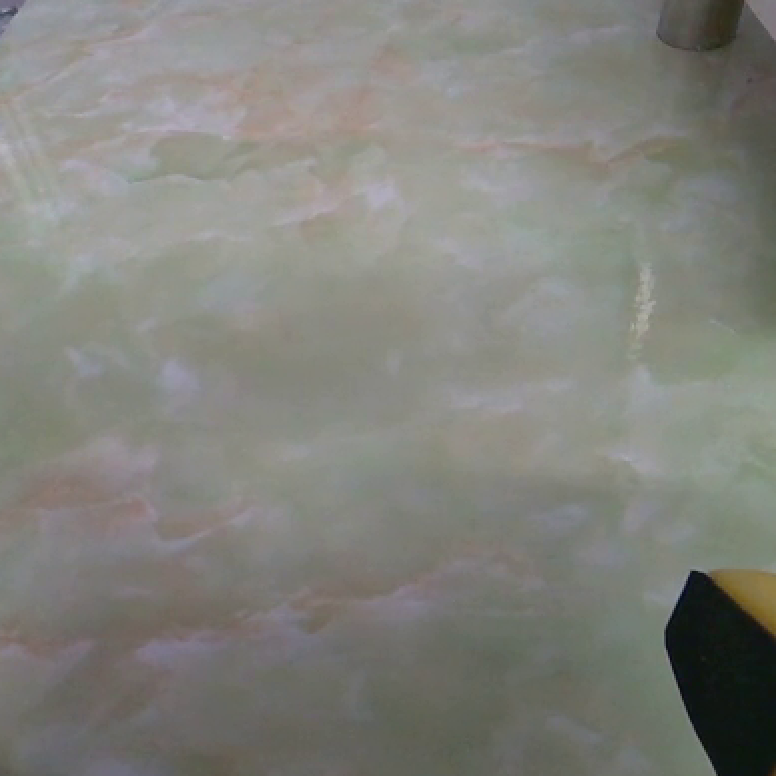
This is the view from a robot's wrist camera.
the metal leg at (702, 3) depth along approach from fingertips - 21.0 cm
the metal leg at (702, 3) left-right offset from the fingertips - Right: 13.3 cm
